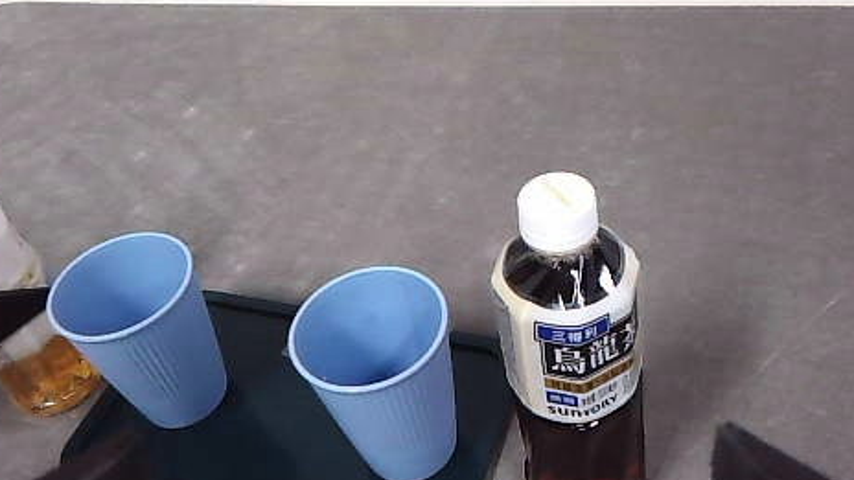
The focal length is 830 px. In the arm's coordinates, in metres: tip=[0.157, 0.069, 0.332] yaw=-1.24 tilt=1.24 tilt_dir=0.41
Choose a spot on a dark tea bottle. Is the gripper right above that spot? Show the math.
Dark tea bottle: at (567, 274)
Where the gripper would land: below the picture
Error right in the picture ≈ 0.027 m
Error up in the picture ≈ 0.168 m
Picture right, in the arm's axes = (cos(yaw), sin(yaw)) = (cos(-1.24), sin(-1.24)) = (0.325, -0.946)
Picture up, in the arm's axes = (-sin(yaw), cos(yaw)) = (0.946, 0.325)
Move = error right * picture right + error up * picture up = 0.027 * (0.325, -0.946) + 0.168 * (0.946, 0.325) = (0.168, 0.029) m
Target = tip + move = (0.157, 0.069) + (0.168, 0.029) = (0.325, 0.098) m
Distance to move = sqrt(0.168^2 + 0.029^2) = 0.170 m
Lined up (within 0.02 m)? 0.170 >= 0.02, so no
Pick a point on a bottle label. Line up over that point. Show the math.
Bottle label: at (571, 359)
Where the gripper would land: below the picture
Error right in the picture ≈ 0.023 m
Error up in the picture ≈ 0.156 m
Picture right, in the arm's axes = (cos(yaw), sin(yaw)) = (cos(-1.24), sin(-1.24)) = (0.325, -0.946)
Picture up, in the arm's axes = (-sin(yaw), cos(yaw)) = (0.946, 0.325)
Move = error right * picture right + error up * picture up = 0.023 * (0.325, -0.946) + 0.156 * (0.946, 0.325) = (0.155, 0.029) m
Target = tip + move = (0.157, 0.069) + (0.155, 0.029) = (0.312, 0.098) m
Distance to move = sqrt(0.155^2 + 0.029^2) = 0.158 m
Lined up already (within 0.02 m)? 0.158 >= 0.02, so no
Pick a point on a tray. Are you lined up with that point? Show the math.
Tray: at (269, 473)
Where the gripper would land: below the picture
Error right in the picture ≈ -0.163 m
Error up in the picture ≈ 0.214 m
Picture right, in the arm's axes = (cos(yaw), sin(yaw)) = (cos(-1.24), sin(-1.24)) = (0.325, -0.946)
Picture up, in the arm's axes = (-sin(yaw), cos(yaw)) = (0.946, 0.325)
Move = error right * picture right + error up * picture up = -0.163 * (0.325, -0.946) + 0.214 * (0.946, 0.325) = (0.149, 0.224) m
Target = tip + move = (0.157, 0.069) + (0.149, 0.224) = (0.306, 0.293) m
Distance to move = sqrt(0.149^2 + 0.224^2) = 0.269 m
Lined up (within 0.02 m)? 0.269 >= 0.02, so no
